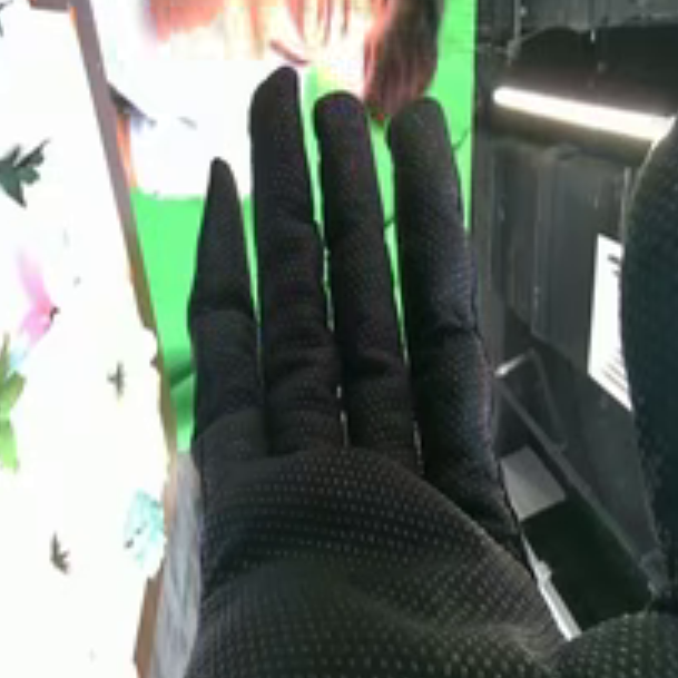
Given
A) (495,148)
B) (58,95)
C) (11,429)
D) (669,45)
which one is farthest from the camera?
(495,148)

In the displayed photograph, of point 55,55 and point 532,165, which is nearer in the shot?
point 55,55

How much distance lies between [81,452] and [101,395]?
0.05 m

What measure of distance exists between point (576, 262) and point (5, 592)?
7.986 feet

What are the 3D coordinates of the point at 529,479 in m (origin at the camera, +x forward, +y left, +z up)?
(3.191, -1.598, -0.661)

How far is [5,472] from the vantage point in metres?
0.21

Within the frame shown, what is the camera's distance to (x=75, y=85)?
1.119 ft

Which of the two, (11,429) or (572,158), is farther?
(572,158)

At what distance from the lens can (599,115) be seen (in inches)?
67.94

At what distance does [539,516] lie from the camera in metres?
3.08

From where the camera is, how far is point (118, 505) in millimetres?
330

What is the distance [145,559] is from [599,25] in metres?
2.42

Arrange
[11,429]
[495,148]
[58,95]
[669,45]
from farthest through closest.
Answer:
[495,148] → [669,45] → [58,95] → [11,429]

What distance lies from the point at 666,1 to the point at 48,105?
2.29 metres

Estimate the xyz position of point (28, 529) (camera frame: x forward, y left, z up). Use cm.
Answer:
(22.3, 18.6, -6.4)

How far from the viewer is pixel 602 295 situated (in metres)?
1.97

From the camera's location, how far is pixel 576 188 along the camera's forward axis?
2.04m

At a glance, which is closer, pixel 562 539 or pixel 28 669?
pixel 28 669

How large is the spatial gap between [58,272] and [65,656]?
14.5cm

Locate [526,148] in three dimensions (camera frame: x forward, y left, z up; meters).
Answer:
(2.310, -1.149, 0.660)

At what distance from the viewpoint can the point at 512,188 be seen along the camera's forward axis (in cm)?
245.5

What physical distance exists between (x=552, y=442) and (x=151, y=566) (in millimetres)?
2945

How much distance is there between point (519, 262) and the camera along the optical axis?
2.50 metres
